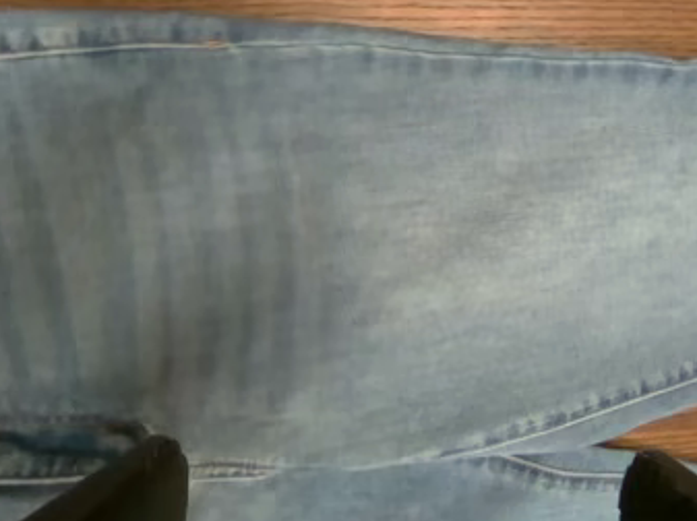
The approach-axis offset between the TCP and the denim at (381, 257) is 0.237 metres.
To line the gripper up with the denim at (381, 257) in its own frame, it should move 0.015 metres to the left and 0.091 metres down.
